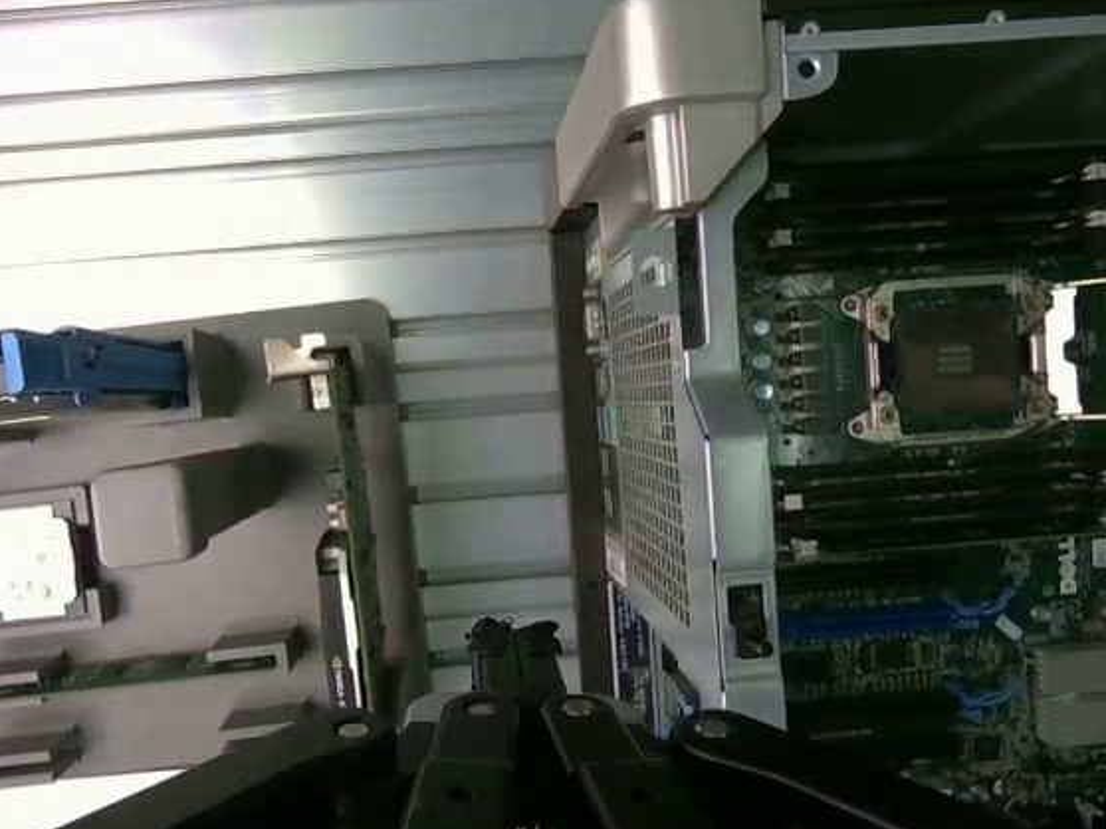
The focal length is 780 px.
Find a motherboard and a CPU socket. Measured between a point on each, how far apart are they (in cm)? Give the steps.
Motherboard: at (922, 298), depth: about 35.5 cm
CPU socket: at (954, 346), depth: about 35.5 cm
Offset in the image plane: about 2.6 cm
Depth offset = 35.5 - 35.5 = 0.0 cm
Total distance = sqrt(offset in the image plane^2 + depth offset^2) = sqrt(2.6^2 + 0.0^2) = 2.6 cm
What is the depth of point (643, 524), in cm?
28.4
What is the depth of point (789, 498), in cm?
33.9
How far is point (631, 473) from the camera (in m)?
0.297
